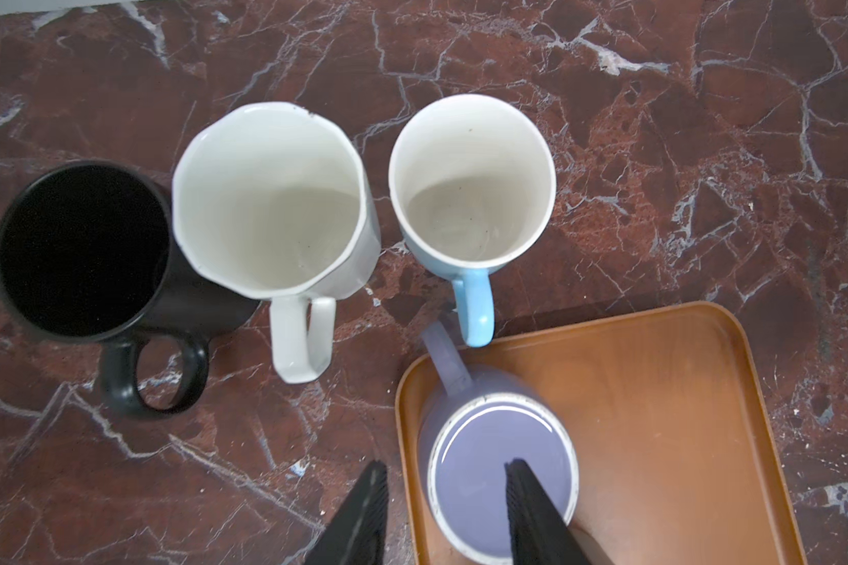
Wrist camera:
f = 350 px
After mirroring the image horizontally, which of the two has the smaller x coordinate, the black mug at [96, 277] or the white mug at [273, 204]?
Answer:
the white mug
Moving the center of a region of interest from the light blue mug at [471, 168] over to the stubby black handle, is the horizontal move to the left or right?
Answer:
left
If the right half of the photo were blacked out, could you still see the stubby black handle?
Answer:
yes
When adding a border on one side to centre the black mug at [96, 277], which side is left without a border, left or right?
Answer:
right
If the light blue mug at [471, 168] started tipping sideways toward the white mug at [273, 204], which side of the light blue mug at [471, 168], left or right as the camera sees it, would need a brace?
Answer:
left
